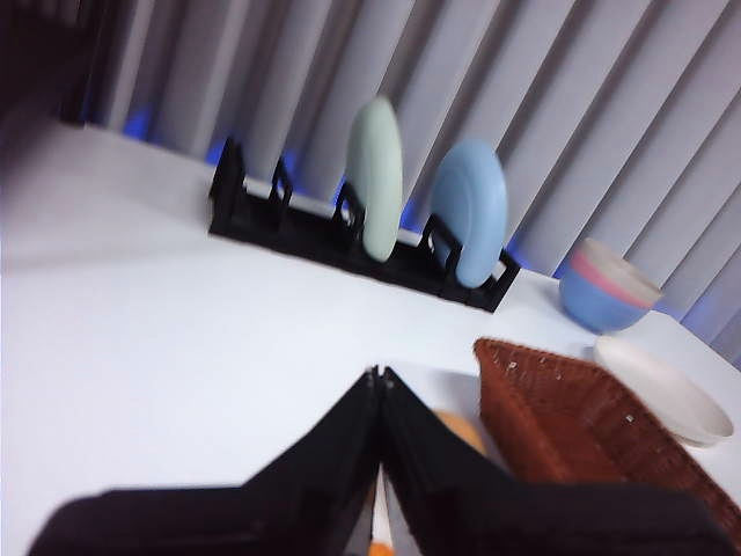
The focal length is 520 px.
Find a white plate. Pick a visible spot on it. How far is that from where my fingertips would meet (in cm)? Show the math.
Where the fingertips would meet: at (378, 385), depth ≈ 13.3 cm
White plate: at (688, 411), depth ≈ 72.3 cm
Forward = object depth − fingertip depth = 72.3 − 13.3 = 59.0 cm
Right of the fingertips ≈ 42.3 cm
Down from the fingertips ≈ 15.5 cm
Straight-line distance = √(forward² + right² + down²) = √(59.0² + 42.3² + 15.5²) = 74.2 cm
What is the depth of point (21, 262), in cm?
40.8
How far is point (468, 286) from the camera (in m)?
0.71
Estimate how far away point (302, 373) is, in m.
0.44
